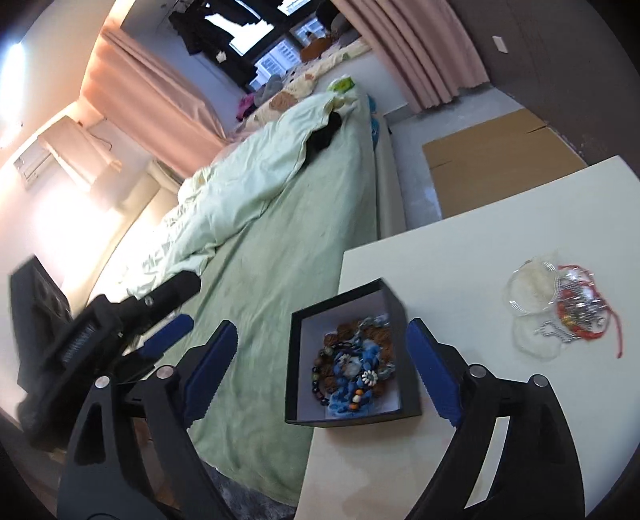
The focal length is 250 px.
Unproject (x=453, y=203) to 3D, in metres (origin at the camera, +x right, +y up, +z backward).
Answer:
(0.512, 0.207, -0.841)

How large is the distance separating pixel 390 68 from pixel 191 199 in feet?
4.859

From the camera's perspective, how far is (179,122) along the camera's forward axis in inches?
63.56

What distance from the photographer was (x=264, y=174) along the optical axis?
69.7cm

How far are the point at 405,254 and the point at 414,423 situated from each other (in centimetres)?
19.1

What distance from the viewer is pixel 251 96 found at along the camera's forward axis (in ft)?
6.941

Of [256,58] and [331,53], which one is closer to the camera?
[331,53]

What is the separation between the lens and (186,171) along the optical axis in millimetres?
2045

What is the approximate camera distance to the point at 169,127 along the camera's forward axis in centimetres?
165.2

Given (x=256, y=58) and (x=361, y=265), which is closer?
(x=361, y=265)

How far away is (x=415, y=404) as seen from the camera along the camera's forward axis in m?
0.159

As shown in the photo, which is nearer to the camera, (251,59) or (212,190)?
(212,190)

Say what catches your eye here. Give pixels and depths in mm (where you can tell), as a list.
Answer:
- table (460,240): 245 mm
- blue braided bracelet (356,376)
- black box (347,416)

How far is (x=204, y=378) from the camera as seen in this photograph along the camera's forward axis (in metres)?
0.074

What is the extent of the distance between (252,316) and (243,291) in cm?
9.2

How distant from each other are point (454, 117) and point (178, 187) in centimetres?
246.2

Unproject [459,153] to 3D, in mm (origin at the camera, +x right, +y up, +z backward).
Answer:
(656, 489, -955)

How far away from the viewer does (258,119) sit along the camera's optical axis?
165.5 centimetres
